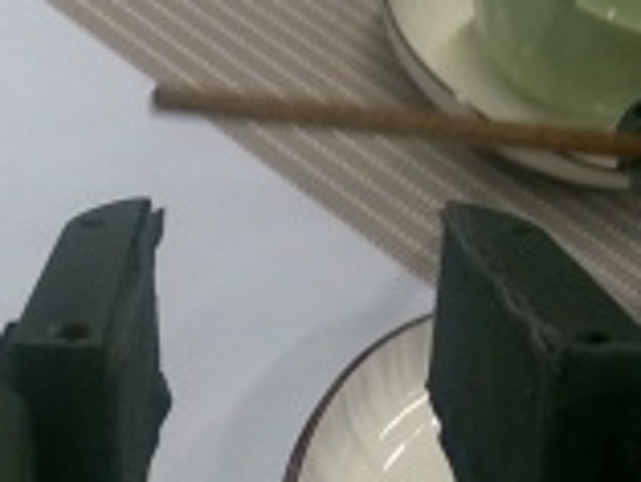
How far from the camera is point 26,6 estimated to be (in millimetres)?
374

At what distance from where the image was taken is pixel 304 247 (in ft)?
1.083

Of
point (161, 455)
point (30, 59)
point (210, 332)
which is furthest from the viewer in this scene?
point (30, 59)

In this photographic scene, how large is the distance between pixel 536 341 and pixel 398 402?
18.8cm

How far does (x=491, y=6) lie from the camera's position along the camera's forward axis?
1.277 feet

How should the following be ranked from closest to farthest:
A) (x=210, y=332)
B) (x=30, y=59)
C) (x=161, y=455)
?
1. (x=161, y=455)
2. (x=210, y=332)
3. (x=30, y=59)

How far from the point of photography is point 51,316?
79 mm

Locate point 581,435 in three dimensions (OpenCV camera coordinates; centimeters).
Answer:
(2.4, 1.8, 8.2)

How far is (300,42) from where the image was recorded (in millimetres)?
407

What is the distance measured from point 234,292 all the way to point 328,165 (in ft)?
0.257

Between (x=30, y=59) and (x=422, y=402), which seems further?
(x=30, y=59)

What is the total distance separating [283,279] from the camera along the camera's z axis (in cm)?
31.8

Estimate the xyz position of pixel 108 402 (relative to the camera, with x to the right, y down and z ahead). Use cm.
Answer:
(-1.9, 1.4, 7.5)

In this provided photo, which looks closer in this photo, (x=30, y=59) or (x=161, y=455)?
(x=161, y=455)

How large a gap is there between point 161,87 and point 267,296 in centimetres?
10.5

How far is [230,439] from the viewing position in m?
0.272

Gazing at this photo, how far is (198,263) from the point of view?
312 mm

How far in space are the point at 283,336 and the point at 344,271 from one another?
0.131 feet

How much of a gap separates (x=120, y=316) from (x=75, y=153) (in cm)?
26.1

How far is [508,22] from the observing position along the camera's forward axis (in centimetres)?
38.3

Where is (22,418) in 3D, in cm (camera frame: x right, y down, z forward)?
(-2.4, 1.5, 7.0)

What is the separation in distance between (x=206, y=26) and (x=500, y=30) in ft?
0.417
